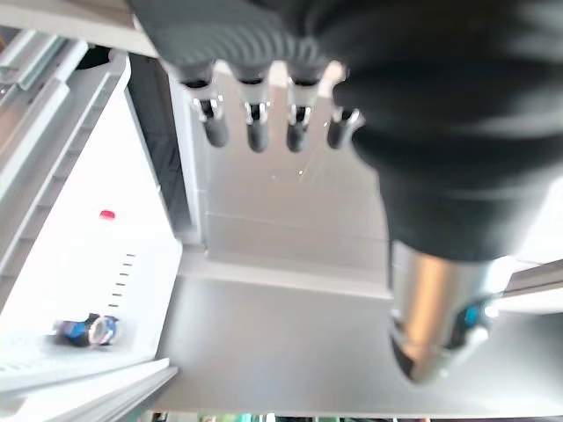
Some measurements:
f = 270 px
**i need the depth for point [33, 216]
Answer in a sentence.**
Point [33, 216] sits 0.220 meters from the camera.

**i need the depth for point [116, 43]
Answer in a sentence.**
Point [116, 43] sits 0.210 meters from the camera.

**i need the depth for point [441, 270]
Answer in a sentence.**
Point [441, 270] sits 0.075 meters from the camera.

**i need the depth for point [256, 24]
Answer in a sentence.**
Point [256, 24] sits 0.065 meters from the camera.

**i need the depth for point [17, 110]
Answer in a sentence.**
Point [17, 110] sits 0.273 meters from the camera.

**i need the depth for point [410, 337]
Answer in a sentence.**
Point [410, 337] sits 0.103 meters from the camera.

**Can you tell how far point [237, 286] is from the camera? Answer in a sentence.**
The range from the camera to point [237, 286] is 0.714 meters.

